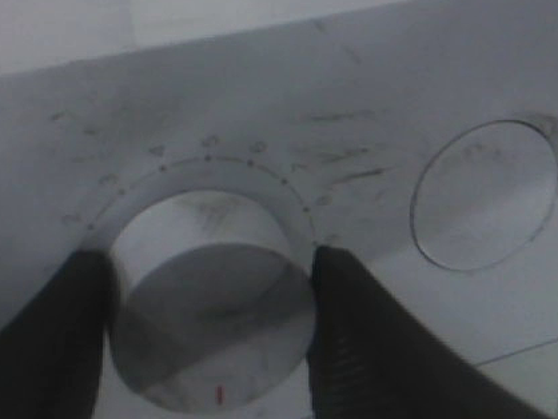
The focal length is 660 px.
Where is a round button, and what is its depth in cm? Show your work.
Location: (487, 191)
Edges: (419, 248), (549, 144)
Size in pixels = sqrt((549 - 419)^2 + (248 - 144)^2) = 166 px
True size: about 3.5 cm
Depth = focal length * true size / size in pixels = 660 * 3.5 / 166 = 13.9 cm
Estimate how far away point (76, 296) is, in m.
0.097
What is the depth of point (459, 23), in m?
0.126
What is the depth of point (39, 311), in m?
0.092
